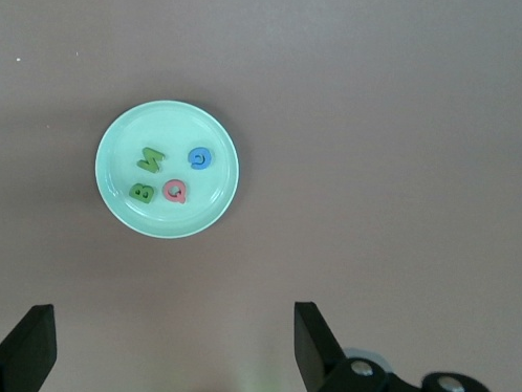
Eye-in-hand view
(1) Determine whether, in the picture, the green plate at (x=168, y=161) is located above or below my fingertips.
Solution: above
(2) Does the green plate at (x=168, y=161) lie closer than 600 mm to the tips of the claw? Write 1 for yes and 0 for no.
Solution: 1
